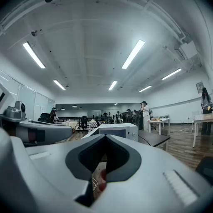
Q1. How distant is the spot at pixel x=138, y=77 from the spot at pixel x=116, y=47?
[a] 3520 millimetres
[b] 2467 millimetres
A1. b

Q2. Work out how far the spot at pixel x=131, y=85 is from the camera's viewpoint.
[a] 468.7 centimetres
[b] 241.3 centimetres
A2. a

